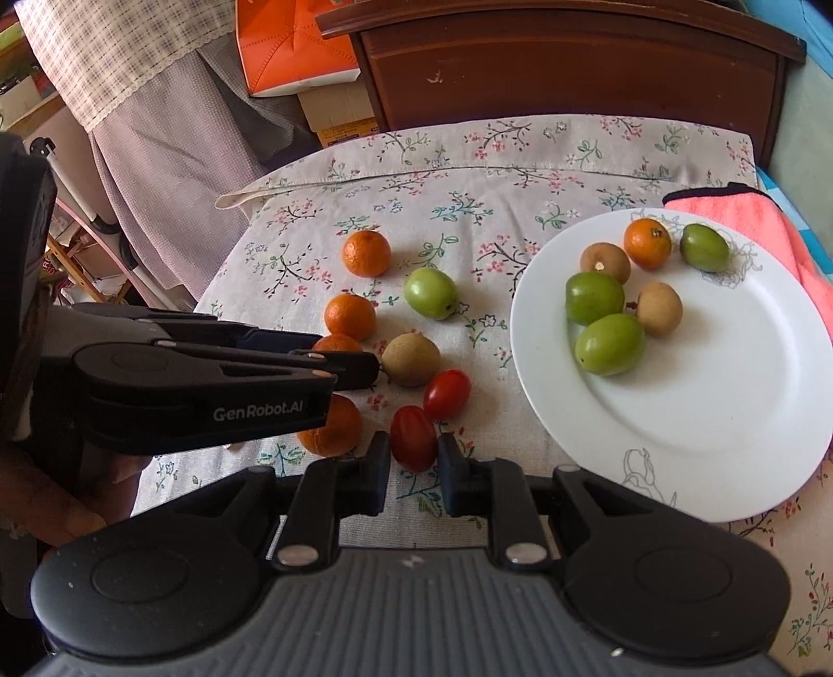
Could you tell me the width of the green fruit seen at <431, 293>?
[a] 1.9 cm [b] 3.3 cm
b
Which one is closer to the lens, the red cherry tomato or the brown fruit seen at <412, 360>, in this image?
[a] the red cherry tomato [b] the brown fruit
a
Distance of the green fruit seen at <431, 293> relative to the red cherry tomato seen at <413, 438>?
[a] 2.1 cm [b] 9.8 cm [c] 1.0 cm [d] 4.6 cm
b
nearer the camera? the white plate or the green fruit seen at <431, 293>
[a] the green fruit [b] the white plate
b
